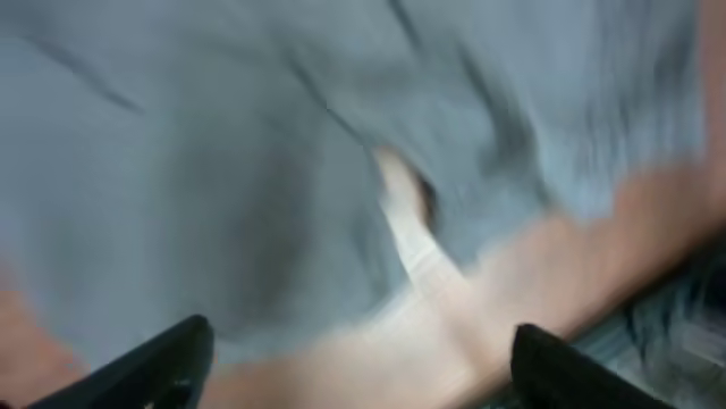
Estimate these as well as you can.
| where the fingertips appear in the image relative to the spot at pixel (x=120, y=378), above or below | above |
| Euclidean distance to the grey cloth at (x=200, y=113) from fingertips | 21.4 cm |
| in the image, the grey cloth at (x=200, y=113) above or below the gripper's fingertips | above |
